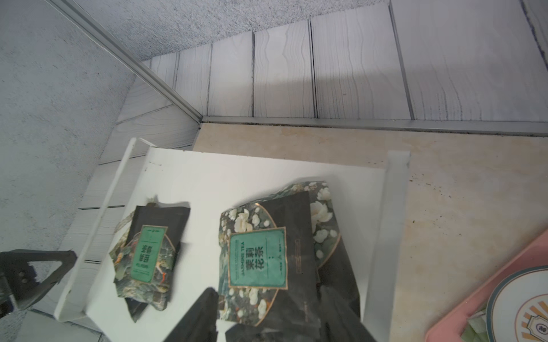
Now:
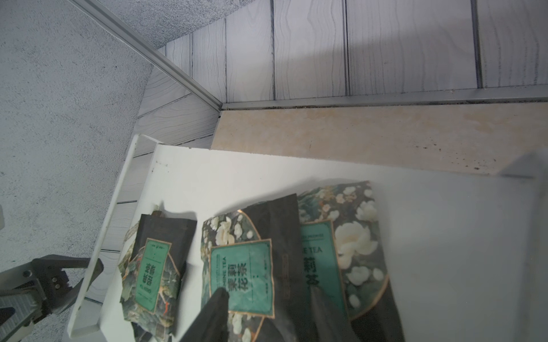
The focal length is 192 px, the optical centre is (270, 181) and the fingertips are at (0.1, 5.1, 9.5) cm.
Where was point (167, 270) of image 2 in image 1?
[164, 247]
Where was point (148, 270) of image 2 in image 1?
[144, 250]
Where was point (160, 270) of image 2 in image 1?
[157, 248]
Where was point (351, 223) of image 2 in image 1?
[314, 202]
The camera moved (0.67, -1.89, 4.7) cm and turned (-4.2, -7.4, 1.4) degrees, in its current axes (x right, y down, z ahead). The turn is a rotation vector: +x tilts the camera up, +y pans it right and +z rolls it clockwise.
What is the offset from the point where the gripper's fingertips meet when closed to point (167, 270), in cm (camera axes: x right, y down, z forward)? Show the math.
Match in image 1: (164, 247)
Lens distortion: small
Corrected for the turn = (164, 247) rotated by (4.2, 7.4, -1.4) degrees = (198, 230)
Shift in y = 230 - 270 = -40 px
Pixels from centre = 230 - 181 = 49 px
Depth = (focal length * move down - pixels from centre * move ahead) / shift = (192 * (-1.89) - 49 * 4.7) / (-40) = (-362.88 - 230.3) / (-40) = -593.18 / (-40) = 14.8 cm
Right of the camera ≈ -7.9 cm
Down from the camera ≈ 6.3 cm
Offset = (right, down, depth) - fingertips = (-7.9, 6.3, 14.8) - (0.1, 5.1, 9.5) = (-8.0, 1.2, 5.3) cm
If I closed now, would that point be between the fingertips? no
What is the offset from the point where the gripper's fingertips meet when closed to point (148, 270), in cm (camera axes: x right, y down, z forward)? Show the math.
Match in image 1: (144, 250)
Lens distortion: small
Corrected for the turn = (144, 250) rotated by (4.2, 7.4, -1.4) degrees = (181, 233)
Shift in y = 233 - 270 = -37 px
Pixels from centre = 233 - 181 = 52 px
Depth = (focal length * move down - pixels from centre * move ahead) / shift = (192 * (-1.89) - 52 * 4.7) / (-37) = (-362.88 - 244.4) / (-37) = -607.28 / (-37) = 16.4 cm
Right of the camera ≈ -10.4 cm
Down from the camera ≈ 7.0 cm
Offset = (right, down, depth) - fingertips = (-10.4, 7.0, 16.4) - (0.1, 5.1, 9.5) = (-10.5, 1.9, 6.9) cm
If I closed now, would that point be between the fingertips? no
